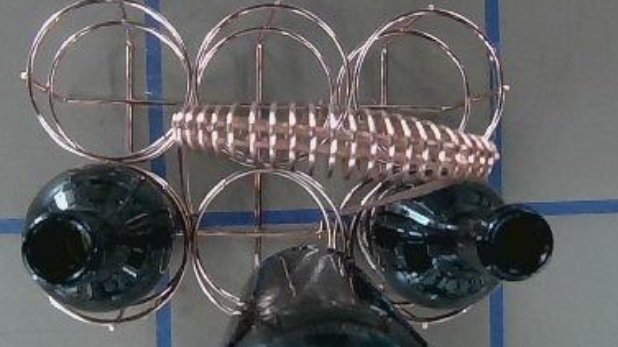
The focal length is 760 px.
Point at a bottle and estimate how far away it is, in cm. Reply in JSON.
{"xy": [96, 229], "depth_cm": 27.4}
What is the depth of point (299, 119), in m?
0.208
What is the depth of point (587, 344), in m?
0.561
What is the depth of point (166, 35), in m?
0.520
